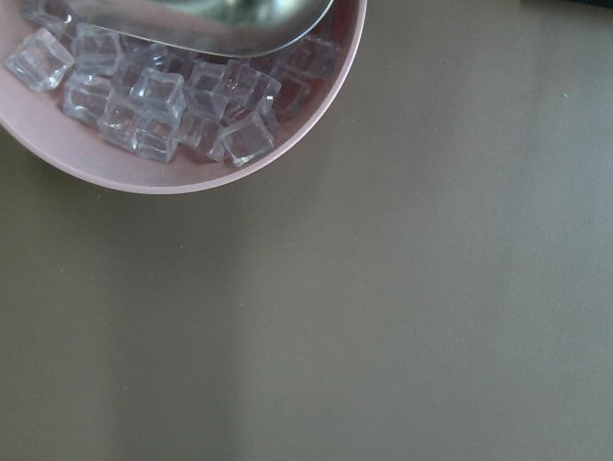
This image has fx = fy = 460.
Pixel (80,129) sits 10.6 inches from the camera.
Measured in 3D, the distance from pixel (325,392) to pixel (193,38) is 9.6 inches.
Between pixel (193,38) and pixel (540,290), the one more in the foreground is pixel (193,38).
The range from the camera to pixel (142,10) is 8.9 inches.
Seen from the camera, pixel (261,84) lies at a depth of 10.1 inches.
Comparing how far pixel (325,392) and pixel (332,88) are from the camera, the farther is pixel (325,392).
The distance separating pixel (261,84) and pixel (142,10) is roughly 2.7 inches.
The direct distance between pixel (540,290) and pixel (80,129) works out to 12.5 inches.
